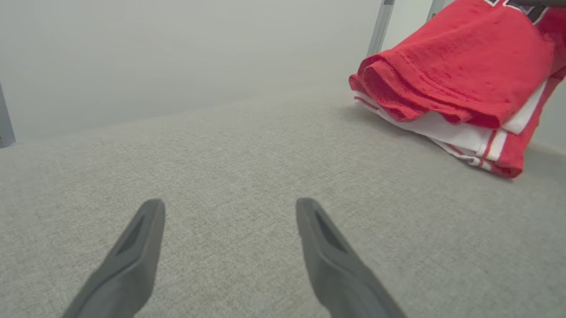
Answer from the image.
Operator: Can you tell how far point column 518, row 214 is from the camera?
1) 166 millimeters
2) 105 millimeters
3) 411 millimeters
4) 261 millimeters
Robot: 4)
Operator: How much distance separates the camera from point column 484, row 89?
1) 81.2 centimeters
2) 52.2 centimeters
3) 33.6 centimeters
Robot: 3)
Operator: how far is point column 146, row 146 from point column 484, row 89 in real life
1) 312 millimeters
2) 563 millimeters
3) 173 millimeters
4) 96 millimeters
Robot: 1)
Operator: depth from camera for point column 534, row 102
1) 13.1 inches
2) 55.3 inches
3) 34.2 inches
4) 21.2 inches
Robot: 1)
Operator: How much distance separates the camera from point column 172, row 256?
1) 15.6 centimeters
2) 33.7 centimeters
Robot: 1)
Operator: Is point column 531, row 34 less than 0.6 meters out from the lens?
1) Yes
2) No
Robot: 1)
